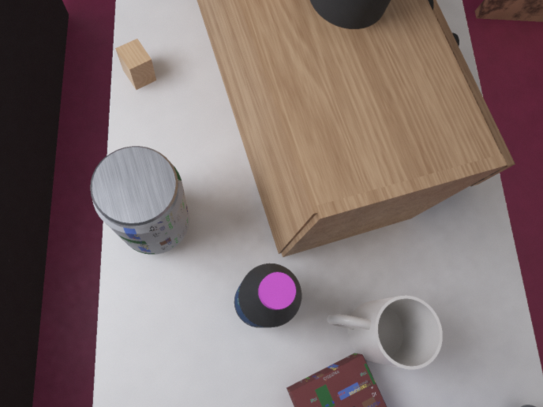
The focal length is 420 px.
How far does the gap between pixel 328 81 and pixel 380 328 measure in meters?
0.294

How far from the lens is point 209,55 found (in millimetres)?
572

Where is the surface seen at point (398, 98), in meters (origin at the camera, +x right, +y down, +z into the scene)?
(0.111, -0.093, 0.370)

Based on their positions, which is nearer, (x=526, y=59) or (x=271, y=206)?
(x=271, y=206)

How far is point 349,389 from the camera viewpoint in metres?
0.445

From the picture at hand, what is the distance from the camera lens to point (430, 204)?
465 mm

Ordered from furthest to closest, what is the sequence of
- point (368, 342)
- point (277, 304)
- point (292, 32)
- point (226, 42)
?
1. point (226, 42)
2. point (368, 342)
3. point (292, 32)
4. point (277, 304)

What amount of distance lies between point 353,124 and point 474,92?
24.0cm

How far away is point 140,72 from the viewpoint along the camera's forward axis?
51.7 cm

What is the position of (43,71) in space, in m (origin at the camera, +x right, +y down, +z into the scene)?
(-0.608, -0.353, 1.127)

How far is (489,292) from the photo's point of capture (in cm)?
52.8

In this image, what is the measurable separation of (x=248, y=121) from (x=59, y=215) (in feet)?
2.915

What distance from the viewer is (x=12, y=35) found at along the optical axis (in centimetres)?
95.0

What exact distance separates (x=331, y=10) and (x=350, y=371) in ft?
1.183

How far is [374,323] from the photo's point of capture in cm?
41.2

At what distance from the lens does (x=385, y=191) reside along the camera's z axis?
0.343 m

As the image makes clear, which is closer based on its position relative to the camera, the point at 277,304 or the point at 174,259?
the point at 277,304
